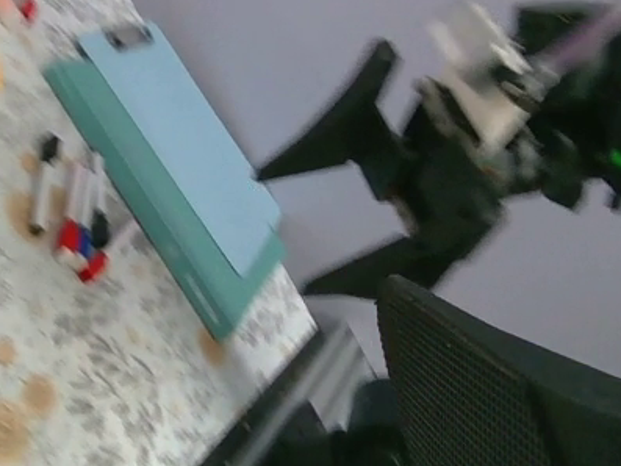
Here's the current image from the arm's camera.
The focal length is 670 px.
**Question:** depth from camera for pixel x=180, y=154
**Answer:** Relative to the camera, pixel x=180, y=154 sits at a depth of 29.5 inches.

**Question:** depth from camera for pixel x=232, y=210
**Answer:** Relative to the camera, pixel x=232, y=210 sits at a depth of 31.5 inches.

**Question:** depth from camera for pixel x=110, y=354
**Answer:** Relative to the camera, pixel x=110, y=354 sits at a depth of 20.1 inches.

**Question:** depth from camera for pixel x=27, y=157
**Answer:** Relative to the camera, pixel x=27, y=157 sits at a depth of 20.7 inches.

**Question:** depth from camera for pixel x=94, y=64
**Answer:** Relative to the camera, pixel x=94, y=64 sits at a depth of 26.3 inches.

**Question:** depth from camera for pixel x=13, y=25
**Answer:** Relative to the camera, pixel x=13, y=25 sits at a depth of 23.0 inches.

